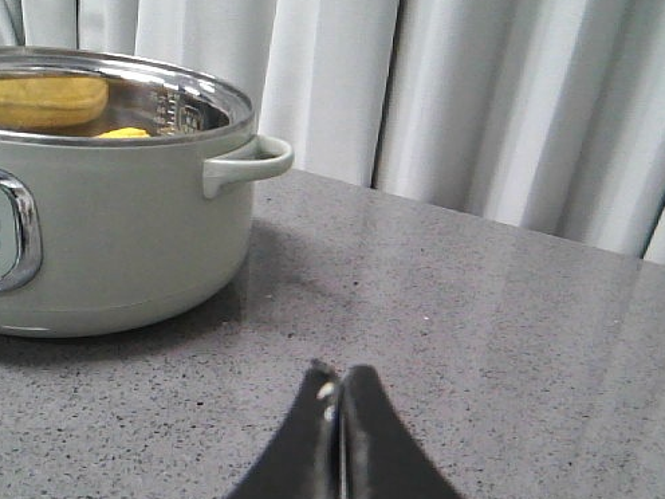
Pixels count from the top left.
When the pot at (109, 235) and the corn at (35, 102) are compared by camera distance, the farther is the corn.
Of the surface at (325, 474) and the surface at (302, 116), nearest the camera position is the surface at (325, 474).
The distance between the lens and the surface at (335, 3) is 67.4 cm.
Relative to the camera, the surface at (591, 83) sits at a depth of 65.4 cm.
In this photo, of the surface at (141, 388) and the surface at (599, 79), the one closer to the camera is the surface at (141, 388).
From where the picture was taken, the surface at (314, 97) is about 72.1 cm away.
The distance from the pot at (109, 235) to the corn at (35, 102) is 20.8 cm.
